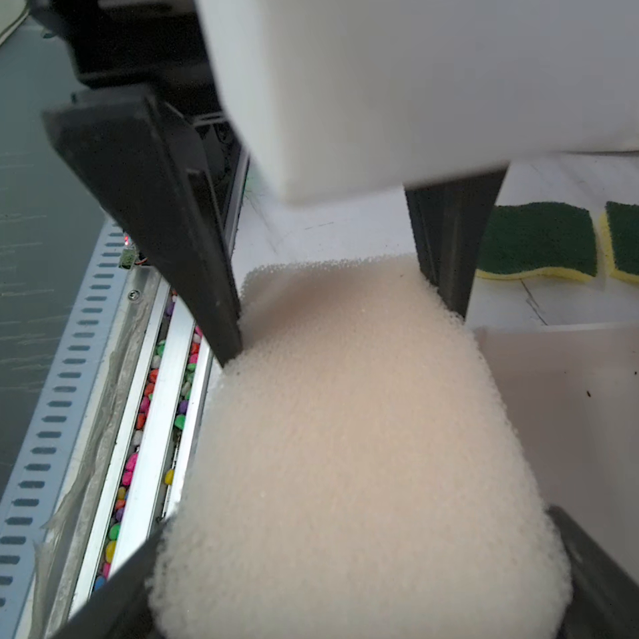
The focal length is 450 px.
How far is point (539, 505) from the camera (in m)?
0.082
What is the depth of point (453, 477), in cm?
8.5
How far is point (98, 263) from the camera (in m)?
0.422
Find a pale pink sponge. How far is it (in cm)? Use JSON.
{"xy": [362, 558], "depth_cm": 7.6}
